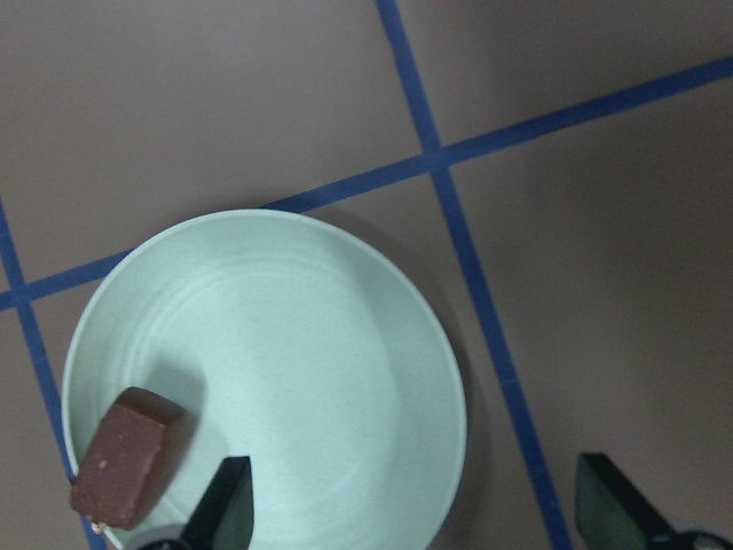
[request] Which way and how far, horizontally and vertically, to line the fingers up with the green plate at (309, 360) (cm)?
[reply] left by 4.3, up by 0.3
[request] Does the TCP fall short of the green plate at (309, 360) after 4.6 cm along its heading?
[reply] yep
